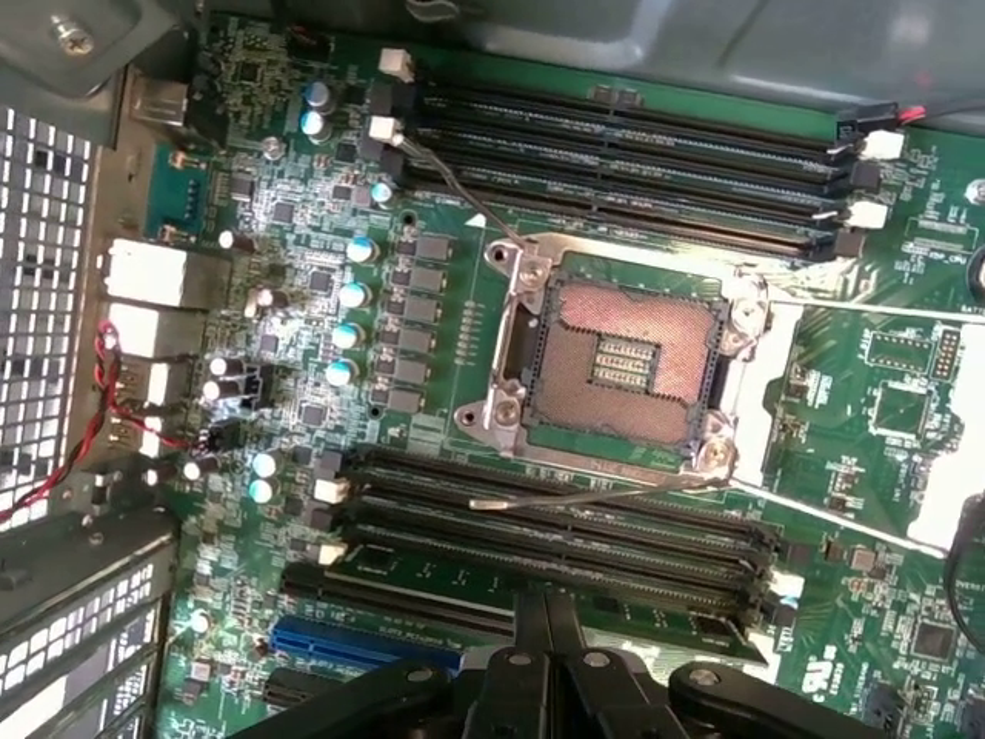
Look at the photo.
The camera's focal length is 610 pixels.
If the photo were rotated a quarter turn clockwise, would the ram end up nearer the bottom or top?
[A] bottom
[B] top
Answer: [A]
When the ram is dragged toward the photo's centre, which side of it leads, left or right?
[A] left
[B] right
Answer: [A]
